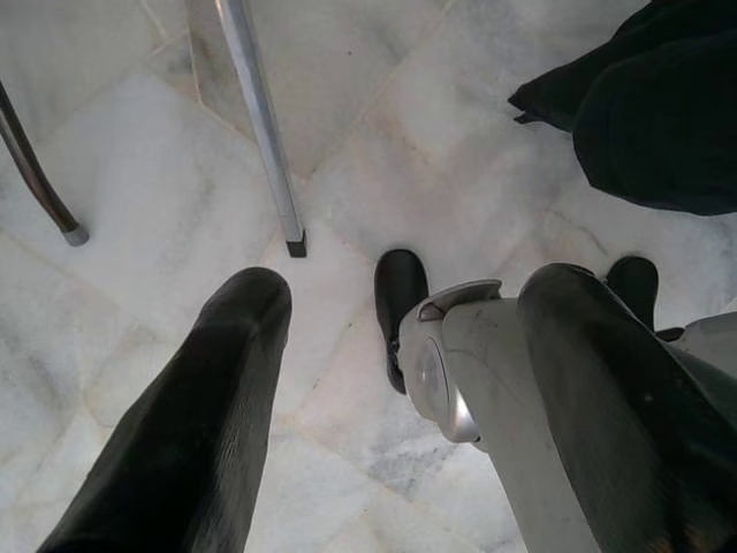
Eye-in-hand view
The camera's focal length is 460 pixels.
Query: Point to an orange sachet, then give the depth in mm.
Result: orange sachet not found
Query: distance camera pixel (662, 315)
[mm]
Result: 639 mm
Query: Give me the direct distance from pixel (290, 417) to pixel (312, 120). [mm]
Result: 402 mm
